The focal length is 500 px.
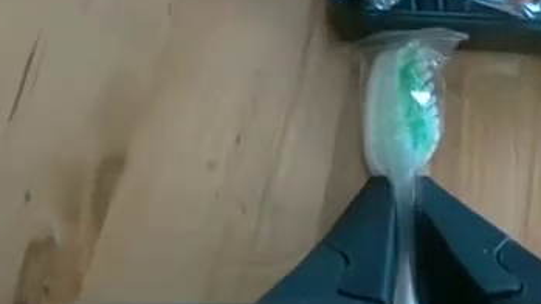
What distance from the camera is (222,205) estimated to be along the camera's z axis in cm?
10.3

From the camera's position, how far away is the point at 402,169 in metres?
0.098

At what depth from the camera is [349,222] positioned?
0.267 ft

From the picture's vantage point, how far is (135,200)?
103 millimetres

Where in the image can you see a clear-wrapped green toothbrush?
[405, 117]

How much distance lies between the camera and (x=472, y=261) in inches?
2.58

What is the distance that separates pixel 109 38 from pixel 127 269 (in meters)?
0.048

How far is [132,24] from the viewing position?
0.112 meters

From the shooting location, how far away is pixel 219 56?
0.361 ft

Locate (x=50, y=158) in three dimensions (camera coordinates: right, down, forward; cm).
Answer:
(-4.2, 0.1, 10.6)

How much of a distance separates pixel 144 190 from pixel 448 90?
6.6cm

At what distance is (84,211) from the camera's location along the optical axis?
10.3 cm

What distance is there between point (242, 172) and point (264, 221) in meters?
0.011

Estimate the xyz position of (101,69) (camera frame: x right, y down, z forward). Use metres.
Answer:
(-0.034, -0.017, 0.110)
